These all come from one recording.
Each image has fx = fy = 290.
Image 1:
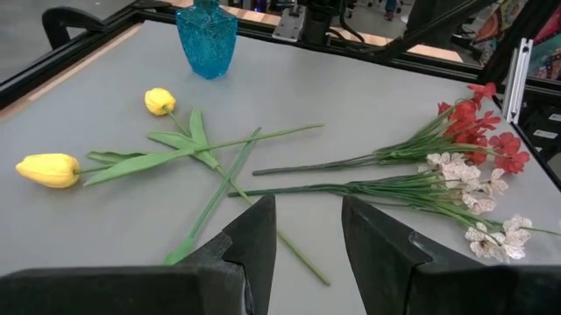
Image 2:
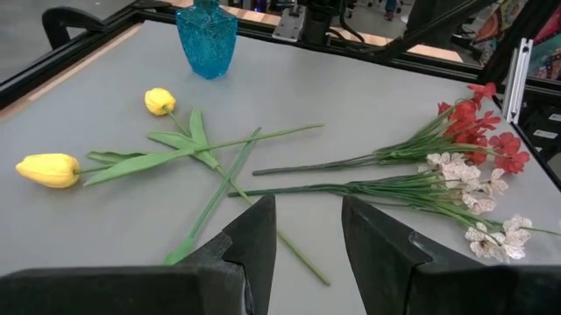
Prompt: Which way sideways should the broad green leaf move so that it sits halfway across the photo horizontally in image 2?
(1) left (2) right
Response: 2

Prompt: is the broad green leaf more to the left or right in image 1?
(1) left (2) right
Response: 1

